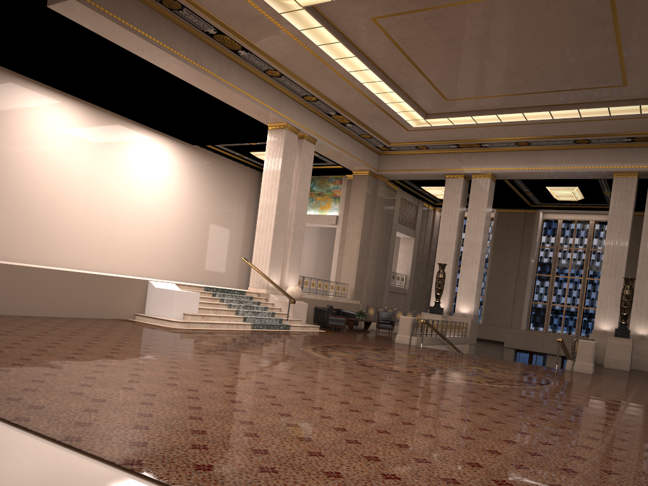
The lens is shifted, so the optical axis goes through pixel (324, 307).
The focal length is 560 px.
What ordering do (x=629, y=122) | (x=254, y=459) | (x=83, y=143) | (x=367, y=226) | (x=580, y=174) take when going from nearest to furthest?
(x=254, y=459) < (x=629, y=122) < (x=83, y=143) < (x=580, y=174) < (x=367, y=226)

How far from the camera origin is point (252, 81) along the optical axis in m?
15.8

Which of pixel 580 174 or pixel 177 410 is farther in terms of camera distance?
pixel 580 174

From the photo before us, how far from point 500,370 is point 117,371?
8.33 metres

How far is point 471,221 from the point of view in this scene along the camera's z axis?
20875 mm

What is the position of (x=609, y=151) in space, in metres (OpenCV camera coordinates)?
(9.41, -5.13, 18.40)

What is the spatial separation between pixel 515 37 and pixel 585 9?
1697 millimetres

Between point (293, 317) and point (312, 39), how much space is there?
25.4 ft

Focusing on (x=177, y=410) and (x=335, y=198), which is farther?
(x=335, y=198)

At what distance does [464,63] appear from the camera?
1425 cm

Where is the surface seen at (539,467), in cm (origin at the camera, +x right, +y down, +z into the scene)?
(162, 121, 420)

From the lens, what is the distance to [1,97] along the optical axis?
1563cm

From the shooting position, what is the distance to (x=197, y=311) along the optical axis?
13.6 meters

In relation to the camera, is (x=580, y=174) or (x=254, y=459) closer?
(x=254, y=459)

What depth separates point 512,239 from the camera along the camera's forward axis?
26597mm

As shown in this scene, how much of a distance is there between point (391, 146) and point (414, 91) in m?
5.26

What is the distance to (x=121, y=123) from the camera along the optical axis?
1898 centimetres

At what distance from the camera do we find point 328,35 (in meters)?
13.3

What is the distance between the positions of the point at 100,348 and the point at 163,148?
14808mm

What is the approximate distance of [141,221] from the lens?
20.2 m

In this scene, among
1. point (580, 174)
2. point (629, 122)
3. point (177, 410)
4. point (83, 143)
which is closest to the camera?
point (177, 410)

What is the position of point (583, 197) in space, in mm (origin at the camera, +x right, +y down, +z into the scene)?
(10632, -4508, 22875)

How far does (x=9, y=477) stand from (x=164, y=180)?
19.4 metres
